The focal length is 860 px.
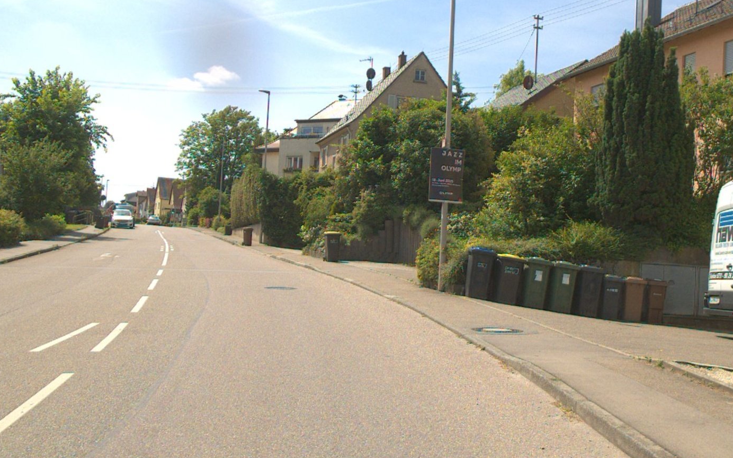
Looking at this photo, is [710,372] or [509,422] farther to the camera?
[710,372]

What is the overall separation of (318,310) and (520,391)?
8368 mm

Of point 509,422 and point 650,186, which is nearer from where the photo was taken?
point 509,422

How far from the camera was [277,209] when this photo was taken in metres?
49.1

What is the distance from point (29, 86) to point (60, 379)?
154ft

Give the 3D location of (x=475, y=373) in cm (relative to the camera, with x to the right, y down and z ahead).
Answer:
(119, 151, 938)

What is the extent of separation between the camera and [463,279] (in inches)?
764

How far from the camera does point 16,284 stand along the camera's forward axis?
2056 cm

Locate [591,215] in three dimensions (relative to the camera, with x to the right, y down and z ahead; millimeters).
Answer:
(5630, -323, 21294)

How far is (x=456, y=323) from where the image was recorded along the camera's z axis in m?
14.0

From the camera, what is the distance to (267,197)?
4877cm

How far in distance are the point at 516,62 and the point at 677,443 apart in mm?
61169

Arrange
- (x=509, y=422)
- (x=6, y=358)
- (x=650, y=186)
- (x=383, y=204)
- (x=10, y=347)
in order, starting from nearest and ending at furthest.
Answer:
1. (x=509, y=422)
2. (x=6, y=358)
3. (x=10, y=347)
4. (x=650, y=186)
5. (x=383, y=204)

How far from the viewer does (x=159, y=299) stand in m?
17.7

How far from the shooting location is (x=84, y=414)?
23.5ft

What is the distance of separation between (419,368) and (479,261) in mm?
9378

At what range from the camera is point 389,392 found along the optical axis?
8.22 m

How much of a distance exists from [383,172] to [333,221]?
3703mm

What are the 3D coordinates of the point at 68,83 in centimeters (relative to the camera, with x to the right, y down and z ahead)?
(-1788, -829, 5145)

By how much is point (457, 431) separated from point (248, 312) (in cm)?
927

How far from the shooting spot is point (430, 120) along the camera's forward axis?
3333cm

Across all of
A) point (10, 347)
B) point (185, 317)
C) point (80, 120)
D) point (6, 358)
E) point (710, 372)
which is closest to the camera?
point (710, 372)
